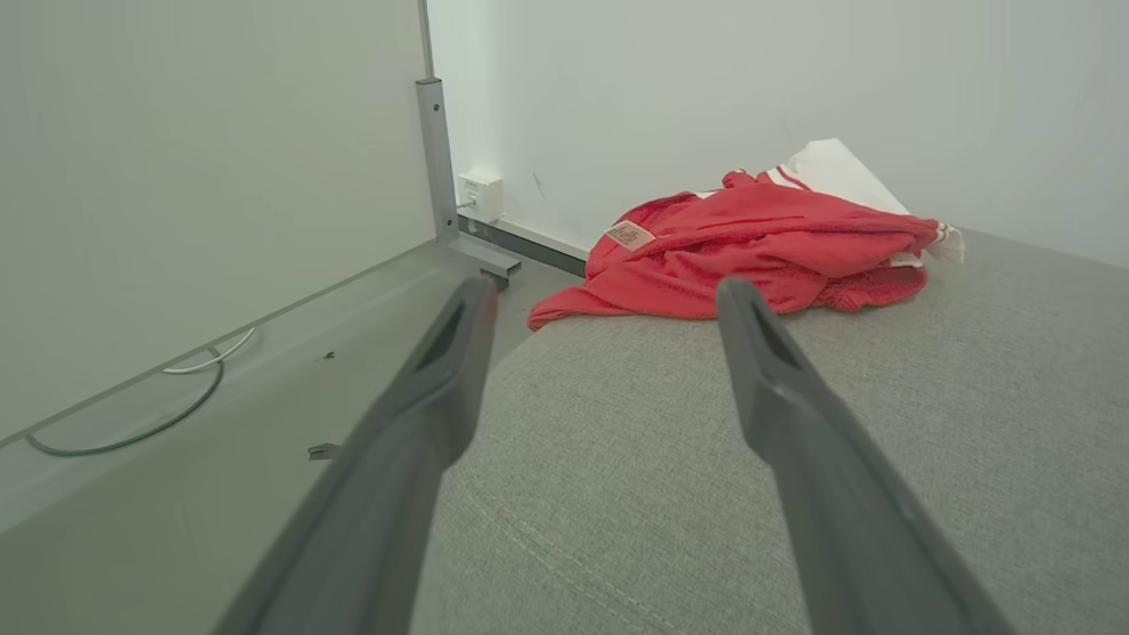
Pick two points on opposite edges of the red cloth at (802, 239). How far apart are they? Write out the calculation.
Actual size ≈ 23.8 cm
Endpoints: (592, 252), (938, 232)
Size in pixels = √((938 − 592)² + (252 − 232)²) = 347 px
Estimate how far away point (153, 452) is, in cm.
67.9
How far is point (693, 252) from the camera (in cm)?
39.3
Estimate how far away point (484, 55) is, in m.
1.030
